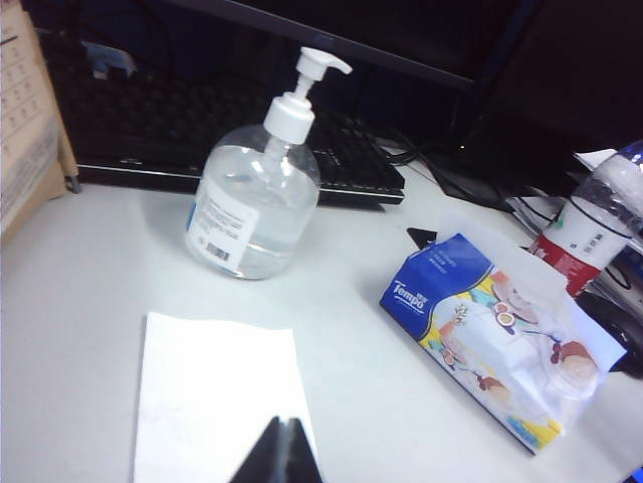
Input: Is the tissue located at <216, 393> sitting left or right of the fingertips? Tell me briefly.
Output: Left, I think.
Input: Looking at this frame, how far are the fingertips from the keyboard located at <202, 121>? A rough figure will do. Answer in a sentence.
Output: The fingertips are 38 centimetres from the keyboard located at <202, 121>.
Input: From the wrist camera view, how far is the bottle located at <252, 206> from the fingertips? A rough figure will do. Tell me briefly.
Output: Around 22 centimetres, I'd say.
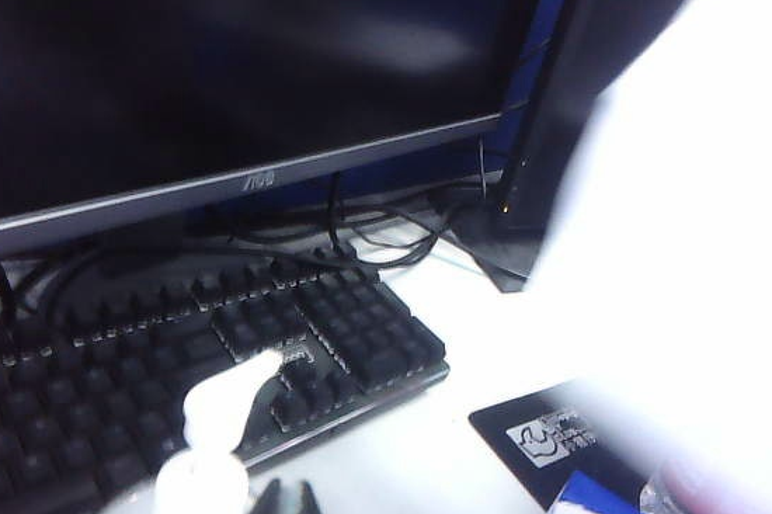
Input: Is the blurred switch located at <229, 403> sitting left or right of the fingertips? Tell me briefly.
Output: Left, I think.
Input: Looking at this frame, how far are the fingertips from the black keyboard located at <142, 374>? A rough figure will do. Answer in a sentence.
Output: The fingertips are 29 centimetres from the black keyboard located at <142, 374>.
